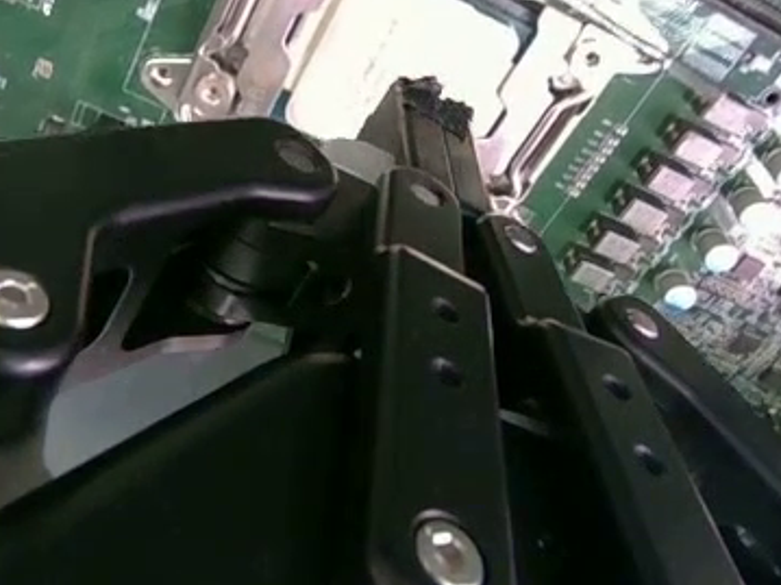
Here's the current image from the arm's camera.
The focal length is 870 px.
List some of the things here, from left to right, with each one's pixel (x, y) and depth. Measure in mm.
- silver cylindrical capacitor: [673, 288]; 215 mm
- silver cylindrical capacitor: [718, 255]; 208 mm
- silver cylindrical capacitor: [749, 205]; 201 mm

